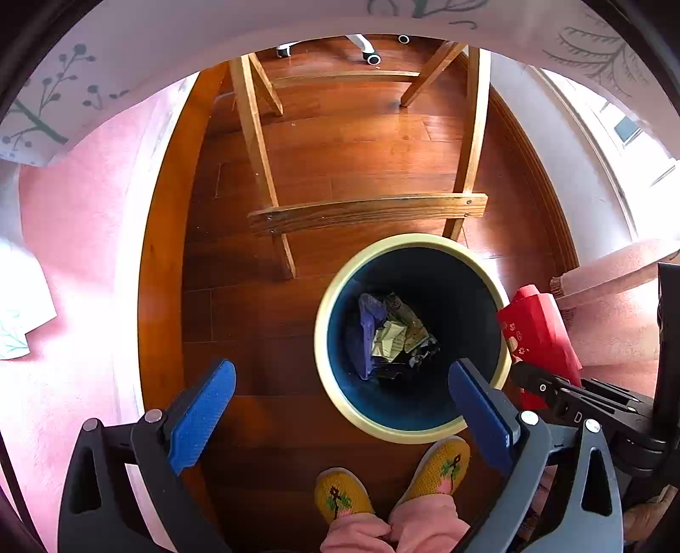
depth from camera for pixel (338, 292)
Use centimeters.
27.6 cm.
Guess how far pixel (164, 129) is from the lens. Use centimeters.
29.2 cm.
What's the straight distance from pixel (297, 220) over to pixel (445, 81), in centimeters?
86.5 cm.
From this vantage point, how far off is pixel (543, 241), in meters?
0.554 m.
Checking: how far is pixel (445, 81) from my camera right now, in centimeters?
69.5 cm.
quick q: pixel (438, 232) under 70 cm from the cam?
Yes.
